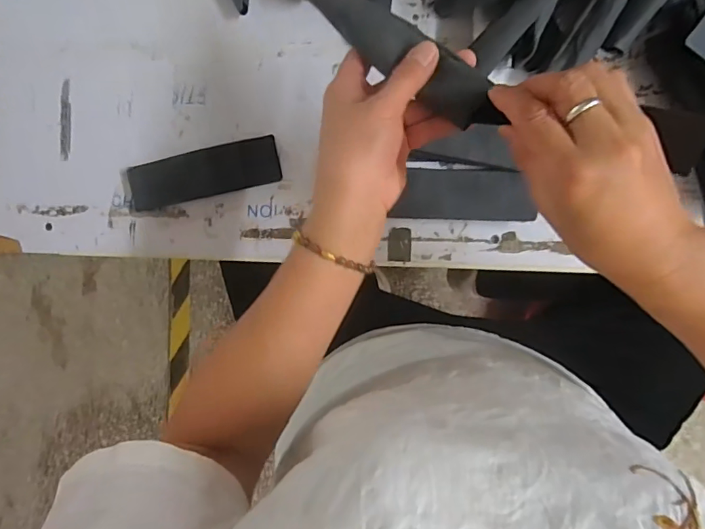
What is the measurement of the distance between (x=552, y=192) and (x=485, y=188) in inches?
6.10

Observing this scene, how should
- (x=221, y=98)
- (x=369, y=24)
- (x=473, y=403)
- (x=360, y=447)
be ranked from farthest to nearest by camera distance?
(x=221, y=98) > (x=369, y=24) > (x=473, y=403) > (x=360, y=447)

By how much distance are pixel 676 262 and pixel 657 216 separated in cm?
2.8

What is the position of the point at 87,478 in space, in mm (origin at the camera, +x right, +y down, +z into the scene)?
(-150, 121, 264)

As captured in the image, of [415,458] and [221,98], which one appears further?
[221,98]

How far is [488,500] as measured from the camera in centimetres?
22.2

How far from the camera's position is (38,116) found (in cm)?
47.9

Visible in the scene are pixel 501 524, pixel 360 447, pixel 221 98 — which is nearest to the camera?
pixel 501 524

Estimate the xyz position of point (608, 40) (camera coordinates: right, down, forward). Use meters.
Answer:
(0.210, -0.185, 0.420)

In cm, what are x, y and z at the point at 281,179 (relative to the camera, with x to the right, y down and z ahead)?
(-7.0, -8.3, 47.0)

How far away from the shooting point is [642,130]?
0.885ft

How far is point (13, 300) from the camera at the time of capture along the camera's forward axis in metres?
1.305

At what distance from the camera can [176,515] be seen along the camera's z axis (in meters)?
0.244

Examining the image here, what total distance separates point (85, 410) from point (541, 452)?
1.379 m

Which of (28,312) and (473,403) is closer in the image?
(473,403)

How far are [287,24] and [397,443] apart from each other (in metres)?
0.399

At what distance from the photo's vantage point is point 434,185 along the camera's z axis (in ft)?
1.443

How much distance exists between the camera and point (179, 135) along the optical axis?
47.3 centimetres

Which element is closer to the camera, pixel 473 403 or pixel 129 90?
pixel 473 403

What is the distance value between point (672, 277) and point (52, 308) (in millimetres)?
1444

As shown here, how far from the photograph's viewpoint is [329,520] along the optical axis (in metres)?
0.208

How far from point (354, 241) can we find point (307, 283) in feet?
0.139

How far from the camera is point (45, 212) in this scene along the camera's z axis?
0.483m
